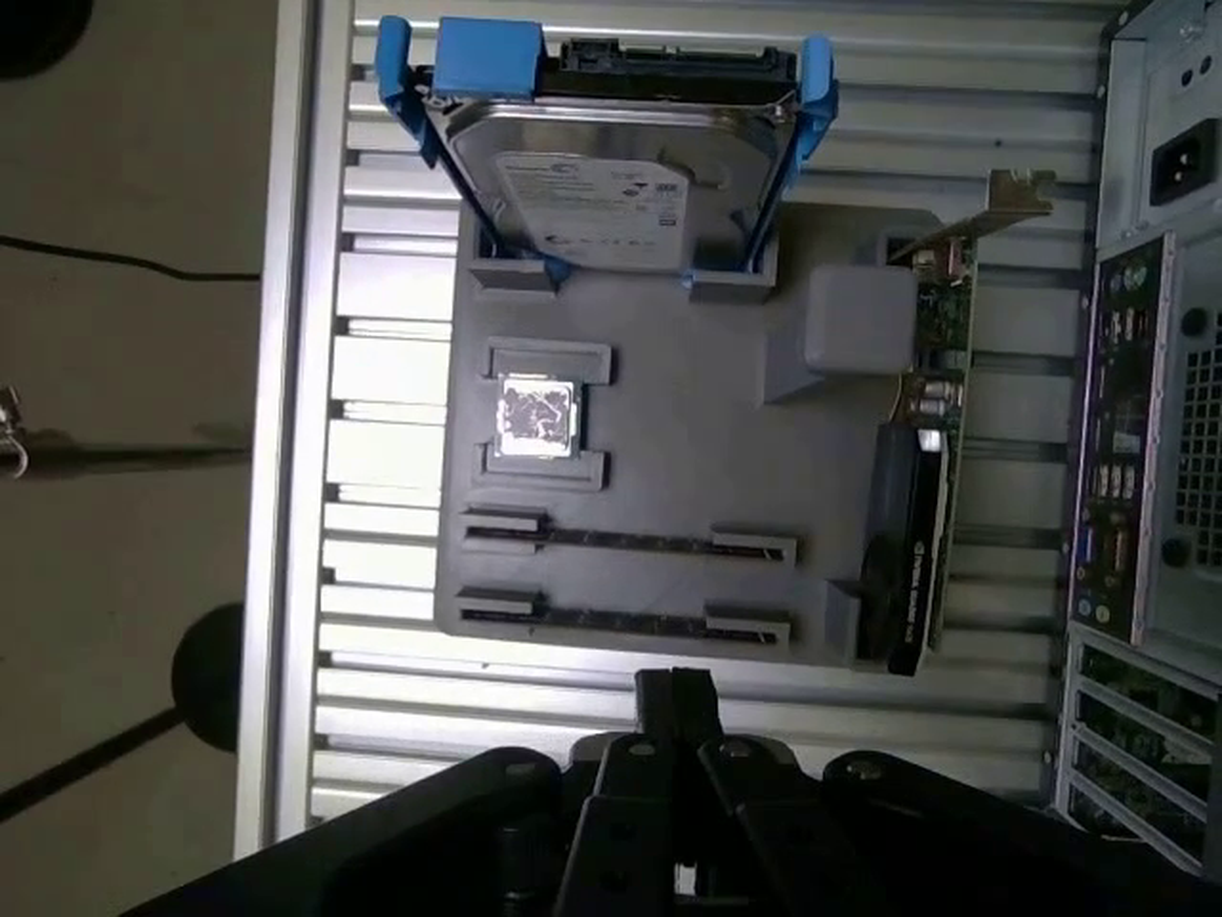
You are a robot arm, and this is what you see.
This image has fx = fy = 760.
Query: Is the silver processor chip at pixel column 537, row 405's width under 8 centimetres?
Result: yes
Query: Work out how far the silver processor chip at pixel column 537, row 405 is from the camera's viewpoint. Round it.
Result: around 33 centimetres
